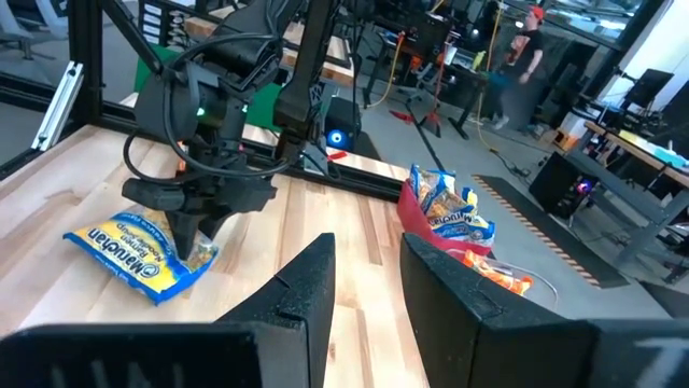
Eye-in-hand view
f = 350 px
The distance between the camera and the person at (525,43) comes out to 15.1 ft.
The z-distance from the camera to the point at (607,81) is 14.5 ft.
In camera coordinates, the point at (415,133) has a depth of 13.0 ft.
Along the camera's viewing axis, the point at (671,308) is 8.3 ft out.
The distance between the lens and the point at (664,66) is 13.1 ft.
